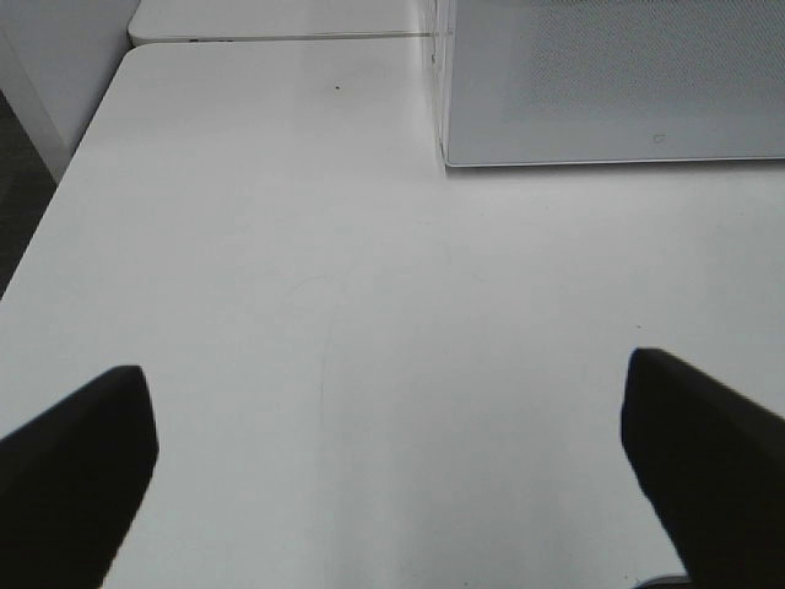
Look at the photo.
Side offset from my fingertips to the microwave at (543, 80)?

Right 12.0 cm.

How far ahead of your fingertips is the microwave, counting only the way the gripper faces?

37.2 cm.

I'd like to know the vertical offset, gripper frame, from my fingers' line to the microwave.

Up 4.2 cm.

